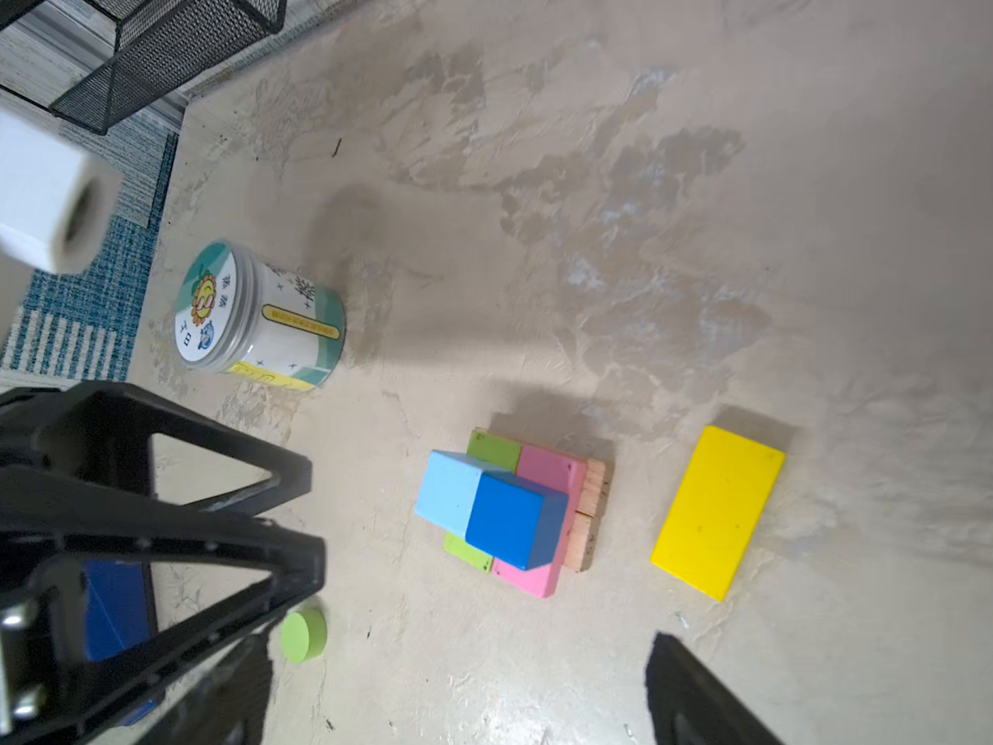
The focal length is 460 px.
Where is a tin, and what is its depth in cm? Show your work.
Location: (259, 319)
Endpoints: (249, 376), (271, 266)
Span in the image = √((271 - 249)² + (376 - 266)²) = 112 px
True span ≈ 7.1 cm
Distance from the camera = focal length · true span / span in the image = 460 · 7.1 / 112 = 29.2 cm
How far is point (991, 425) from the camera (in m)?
0.158
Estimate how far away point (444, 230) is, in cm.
31.1
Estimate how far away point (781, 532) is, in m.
0.187
